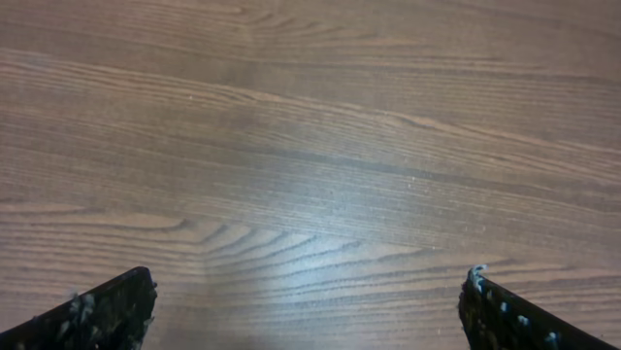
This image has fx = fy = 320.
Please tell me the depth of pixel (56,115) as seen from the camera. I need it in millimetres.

329

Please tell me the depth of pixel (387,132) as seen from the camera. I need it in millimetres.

381

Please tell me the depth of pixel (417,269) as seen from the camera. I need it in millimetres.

332

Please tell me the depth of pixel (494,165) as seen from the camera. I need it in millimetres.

388

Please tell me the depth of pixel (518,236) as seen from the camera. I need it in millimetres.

362

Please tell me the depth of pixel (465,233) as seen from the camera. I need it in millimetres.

353

